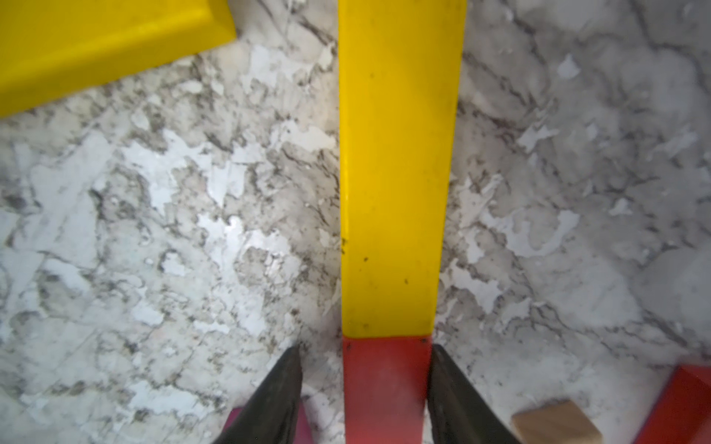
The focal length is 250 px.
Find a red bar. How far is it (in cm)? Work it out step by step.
Pixel: (384, 388)
Edge pixels: (344, 389), (427, 389)
Span in the image = 427 − 344 = 83 px
True span ≈ 2.9 cm
Depth = focal length × true span / span in the image = 250 × 2.9 / 83 = 8.7 cm
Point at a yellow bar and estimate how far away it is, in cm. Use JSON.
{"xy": [396, 172], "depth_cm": 6.5}
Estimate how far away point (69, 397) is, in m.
0.10
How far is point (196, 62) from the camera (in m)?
0.07
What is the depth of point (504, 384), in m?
0.11
